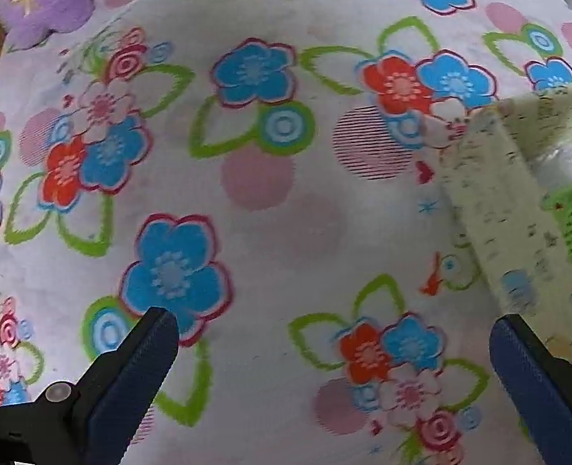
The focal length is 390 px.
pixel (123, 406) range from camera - 0.083 metres
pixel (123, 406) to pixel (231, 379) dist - 0.164 metres
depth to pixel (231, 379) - 0.237 metres
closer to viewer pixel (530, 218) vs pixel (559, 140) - pixel (530, 218)
